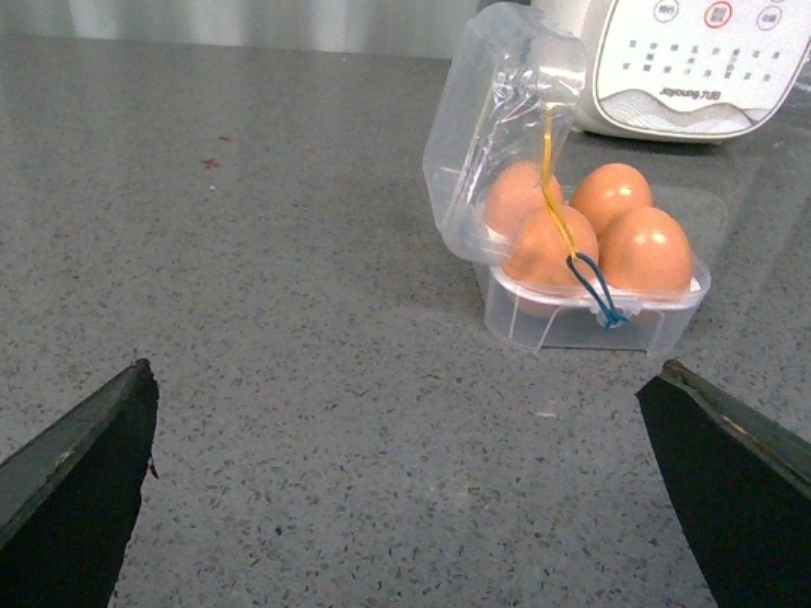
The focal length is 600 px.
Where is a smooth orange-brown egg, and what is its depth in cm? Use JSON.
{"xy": [643, 247], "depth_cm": 25.2}
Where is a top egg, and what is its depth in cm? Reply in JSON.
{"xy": [506, 215], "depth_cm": 24.8}
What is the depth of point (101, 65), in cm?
64.1
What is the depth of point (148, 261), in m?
0.32
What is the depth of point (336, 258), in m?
0.33
